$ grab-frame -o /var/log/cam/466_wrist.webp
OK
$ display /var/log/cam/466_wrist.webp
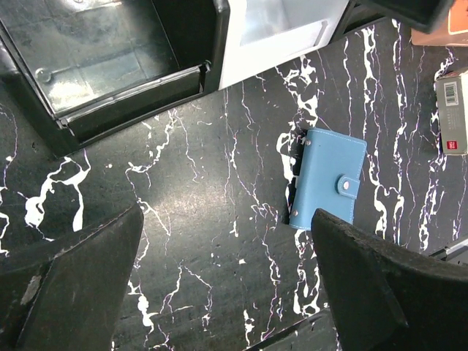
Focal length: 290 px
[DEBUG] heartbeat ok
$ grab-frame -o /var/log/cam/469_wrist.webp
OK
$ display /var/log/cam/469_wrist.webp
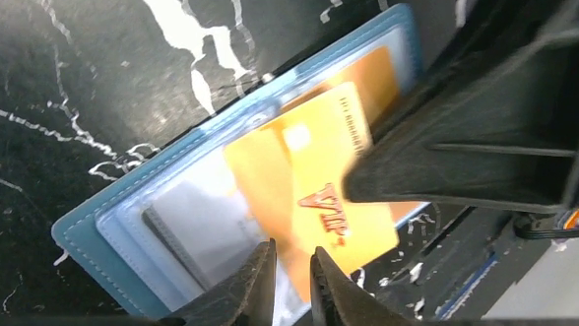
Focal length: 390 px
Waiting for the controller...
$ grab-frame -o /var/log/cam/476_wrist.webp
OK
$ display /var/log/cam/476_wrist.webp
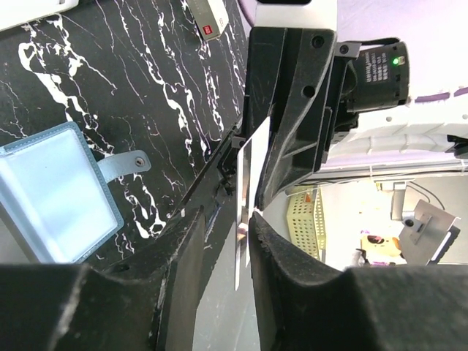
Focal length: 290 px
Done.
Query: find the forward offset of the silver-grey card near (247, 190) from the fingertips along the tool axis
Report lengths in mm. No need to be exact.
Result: 8 mm
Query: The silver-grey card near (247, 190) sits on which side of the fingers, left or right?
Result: Right
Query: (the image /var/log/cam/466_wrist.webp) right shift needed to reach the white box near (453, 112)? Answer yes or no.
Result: Yes
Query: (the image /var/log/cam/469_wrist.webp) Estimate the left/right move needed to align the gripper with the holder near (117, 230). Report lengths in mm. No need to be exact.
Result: Left: 56 mm
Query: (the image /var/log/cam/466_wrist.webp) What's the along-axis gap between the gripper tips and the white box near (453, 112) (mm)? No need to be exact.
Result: 245 mm
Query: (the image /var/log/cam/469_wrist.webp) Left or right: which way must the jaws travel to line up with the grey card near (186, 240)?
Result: Left
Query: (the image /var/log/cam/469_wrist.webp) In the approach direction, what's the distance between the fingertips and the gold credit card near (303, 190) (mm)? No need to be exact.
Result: 20 mm
